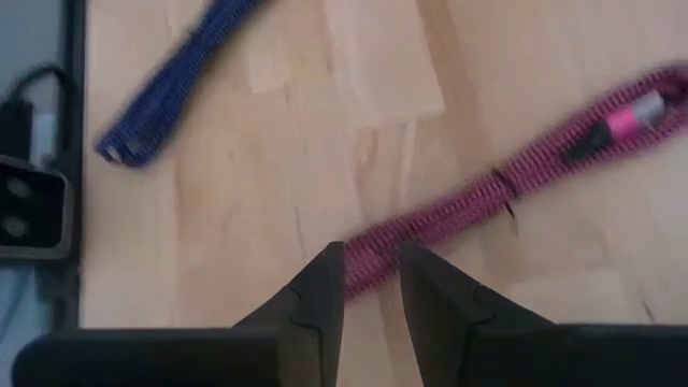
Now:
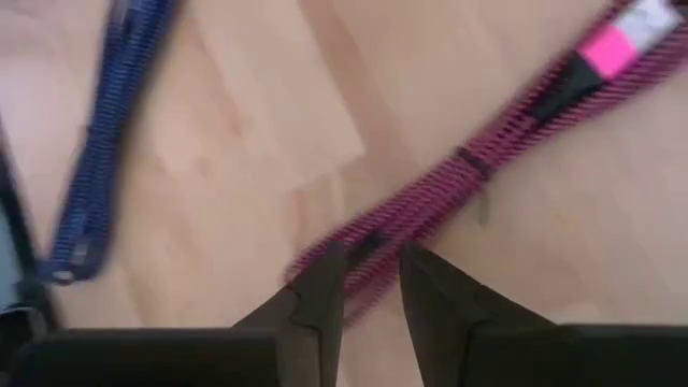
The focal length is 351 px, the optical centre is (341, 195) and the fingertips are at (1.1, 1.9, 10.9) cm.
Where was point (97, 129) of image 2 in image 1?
[200, 35]
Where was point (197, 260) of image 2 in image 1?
[257, 172]
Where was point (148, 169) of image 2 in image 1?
[231, 85]
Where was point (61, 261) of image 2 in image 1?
[117, 140]
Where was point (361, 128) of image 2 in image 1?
[446, 91]
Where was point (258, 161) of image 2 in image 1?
[343, 96]
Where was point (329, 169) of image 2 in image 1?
[408, 117]
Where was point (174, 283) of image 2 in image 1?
[227, 189]
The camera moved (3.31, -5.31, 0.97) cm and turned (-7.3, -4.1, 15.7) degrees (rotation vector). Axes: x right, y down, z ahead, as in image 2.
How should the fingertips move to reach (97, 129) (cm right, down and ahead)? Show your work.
Match in image 1: (200, 35)
Lens distortion: small
Without the rotation = (200, 35) rotated by (7.3, 4.1, -15.7) degrees = (176, 28)
Shift in y = 28 - 129 = -101 px
Pixels from centre = 28 - 195 = -167 px
Depth = (focal length × move down - pixels from centre × move ahead) / shift = (351 × (-5.31) - (-167) × 0.97) / (-101) = (-1863.81 - (-161.99)) / (-101) = -1701.82 / (-101) = 16.8 cm
Right of the camera = (x - centre x) × depth / focal length = (97 - 341) × 16.8 / 351 = -11.7 cm
Down from the camera = (y - centre y) × depth / focal length = (129 - 195) × 16.8 / 351 = -3.2 cm
Offset = (right, down, depth) - fingertips = (-11.7, -3.2, 16.8) - (1.1, 1.9, 10.9) = (-12.8, -5.1, 5.9) cm
Would closing now pinch that exact spot? no
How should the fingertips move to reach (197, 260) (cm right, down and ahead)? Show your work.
Match in image 1: (257, 172)
Lens distortion: small
Without the rotation = (257, 172) rotated by (7.3, 4.1, -15.7) degrees = (273, 148)
Shift in y = 148 - 260 = -112 px
Pixels from centre = 148 - 195 = -47 px
Depth = (focal length × move down - pixels from centre × move ahead) / shift = (351 × (-5.31) - (-47) × 0.97) / (-112) = (-1863.81 - (-45.59)) / (-112) = -1818.22 / (-112) = 16.2 cm
Right of the camera = (x - centre x) × depth / focal length = (197 - 341) × 16.2 / 351 = -6.6 cm
Down from the camera = (y - centre y) × depth / focal length = (260 - 195) × 16.2 / 351 = 3.0 cm
Offset = (right, down, depth) - fingertips = (-6.6, 3.0, 16.2) - (1.1, 1.9, 10.9) = (-7.7, 1.1, 5.3) cm
Would closing now pinch that exact spot? no
